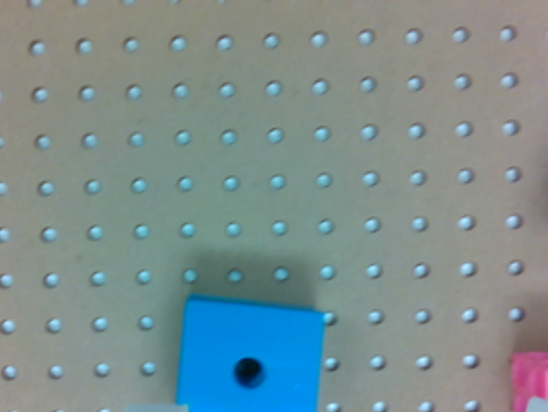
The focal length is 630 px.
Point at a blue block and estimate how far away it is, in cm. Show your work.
Pixel: (252, 355)
Opposite edges: (179, 363), (318, 377)
Apparent size = √((318 - 179)² + (377 - 363)²) = 140 px
Physical size ≈ 7.0 cm
Distance from the camera = focal length × physical size / apparent size = 630 × 7.0 / 140 = 31.5 cm
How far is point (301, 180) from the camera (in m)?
0.34
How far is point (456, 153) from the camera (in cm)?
34.3
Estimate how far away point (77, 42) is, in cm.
34.2
